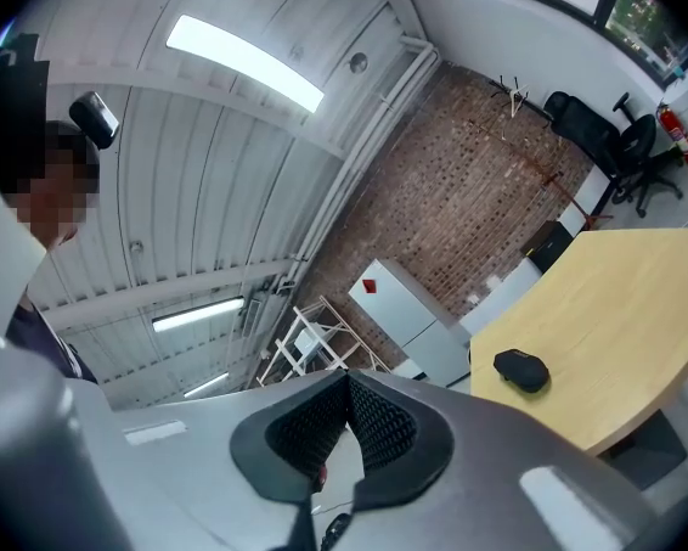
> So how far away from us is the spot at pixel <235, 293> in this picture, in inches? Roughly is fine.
104 inches
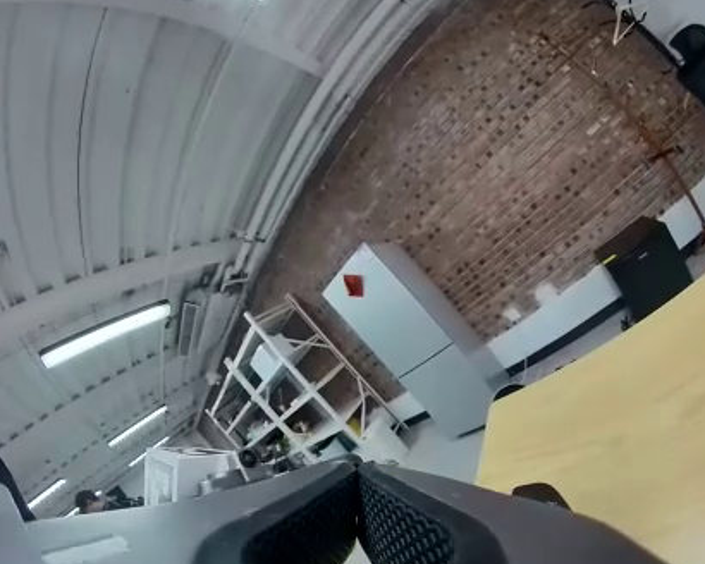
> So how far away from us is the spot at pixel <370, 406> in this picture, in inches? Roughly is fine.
101 inches
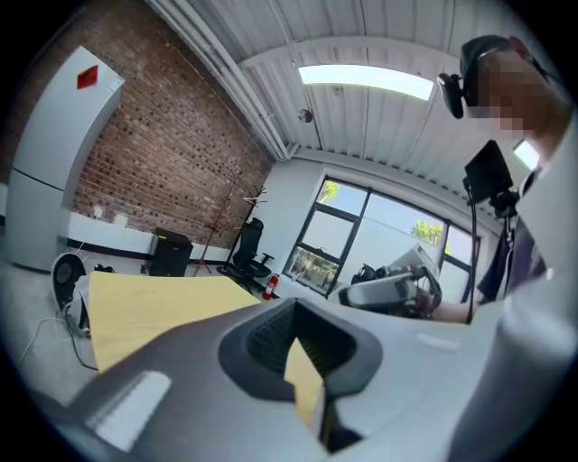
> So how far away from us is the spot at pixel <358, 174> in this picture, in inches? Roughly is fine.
85 inches
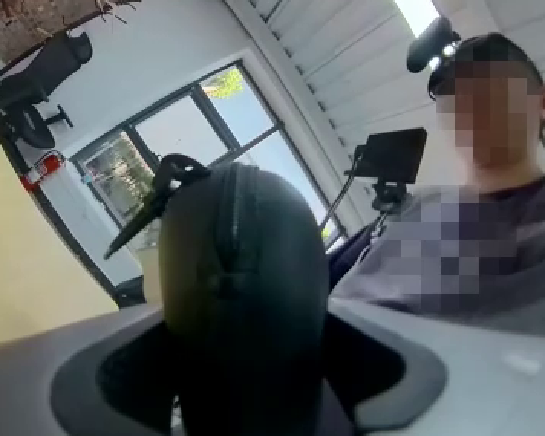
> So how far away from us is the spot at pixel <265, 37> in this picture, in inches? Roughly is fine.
80 inches
